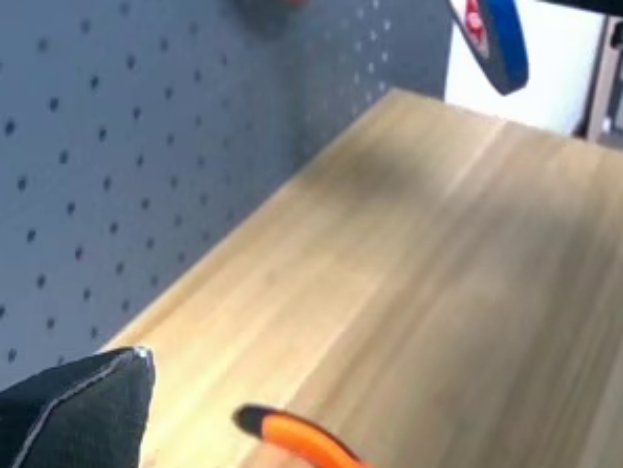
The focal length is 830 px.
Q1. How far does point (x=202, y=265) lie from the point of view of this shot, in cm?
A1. Roughly 47.2 centimeters

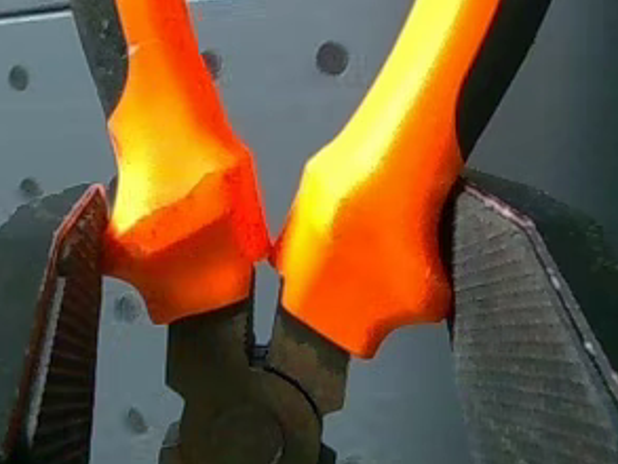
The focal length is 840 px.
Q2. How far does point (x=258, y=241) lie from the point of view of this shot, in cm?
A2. Roughly 9.2 centimeters

